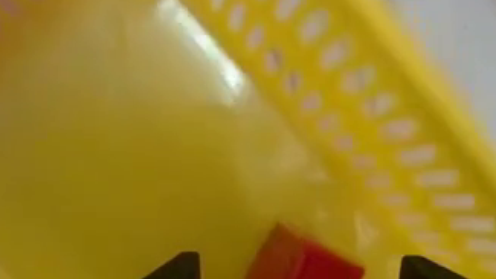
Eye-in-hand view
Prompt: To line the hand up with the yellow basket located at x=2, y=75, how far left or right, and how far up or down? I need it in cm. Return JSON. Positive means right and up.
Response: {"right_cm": -7.6, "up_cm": 3.9}

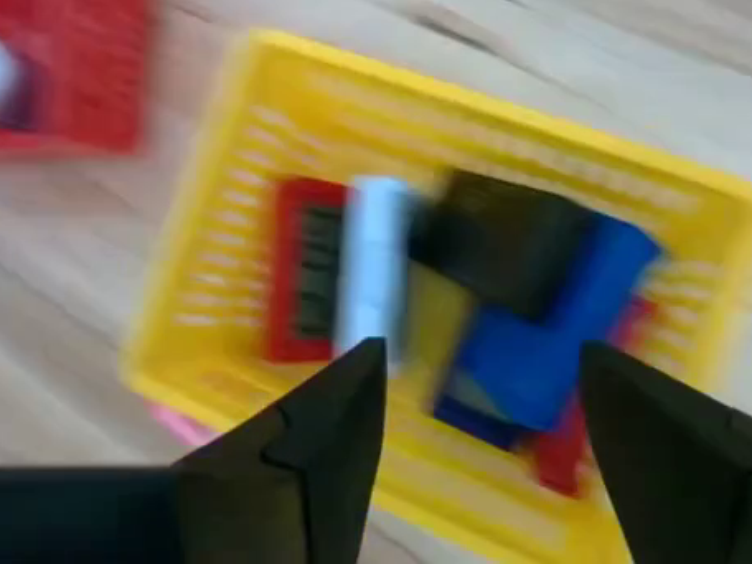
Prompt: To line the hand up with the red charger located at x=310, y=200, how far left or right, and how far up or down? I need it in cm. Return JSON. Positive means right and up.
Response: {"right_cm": -5.1, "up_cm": 1.6}

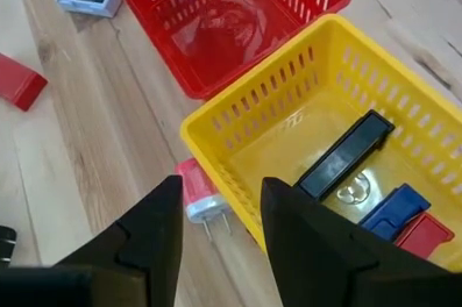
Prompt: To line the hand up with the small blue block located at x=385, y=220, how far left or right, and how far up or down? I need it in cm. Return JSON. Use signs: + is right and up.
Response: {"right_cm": 8.9, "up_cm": -5.5}

